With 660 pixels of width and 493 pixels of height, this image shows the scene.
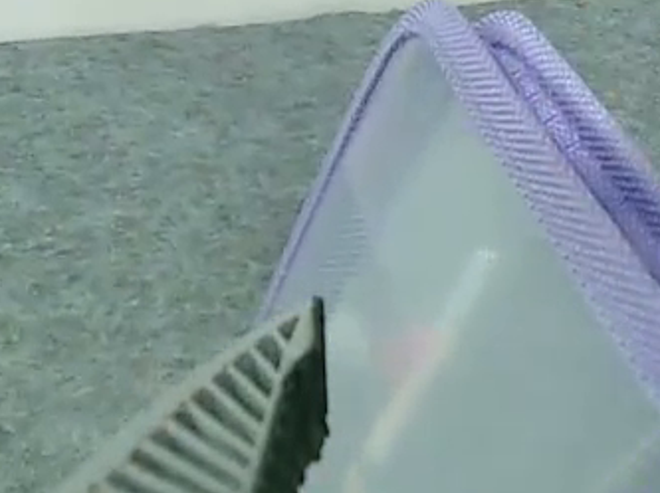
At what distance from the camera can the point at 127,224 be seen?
427mm

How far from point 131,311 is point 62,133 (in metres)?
0.131

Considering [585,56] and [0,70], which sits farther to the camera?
[585,56]

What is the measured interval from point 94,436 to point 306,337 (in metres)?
0.244

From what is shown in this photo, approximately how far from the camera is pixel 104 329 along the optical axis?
0.377 metres

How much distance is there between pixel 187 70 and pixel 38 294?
197mm

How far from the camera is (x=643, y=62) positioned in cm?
64.8

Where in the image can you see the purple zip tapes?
(557, 204)

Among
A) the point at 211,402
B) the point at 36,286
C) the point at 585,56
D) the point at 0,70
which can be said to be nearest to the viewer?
the point at 211,402

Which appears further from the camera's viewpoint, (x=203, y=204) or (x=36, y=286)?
(x=203, y=204)

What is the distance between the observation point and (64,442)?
337 mm

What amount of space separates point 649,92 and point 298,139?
10.72 inches

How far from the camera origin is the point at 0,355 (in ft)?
1.182

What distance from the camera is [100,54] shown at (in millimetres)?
530

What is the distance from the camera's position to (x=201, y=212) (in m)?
0.441

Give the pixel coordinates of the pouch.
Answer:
(518, 363)

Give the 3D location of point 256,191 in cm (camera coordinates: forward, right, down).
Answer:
(46.1, -3.8, -2.9)

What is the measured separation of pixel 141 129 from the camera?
1.587 ft

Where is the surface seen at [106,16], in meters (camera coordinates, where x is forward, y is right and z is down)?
(0.545, -0.135, -0.139)
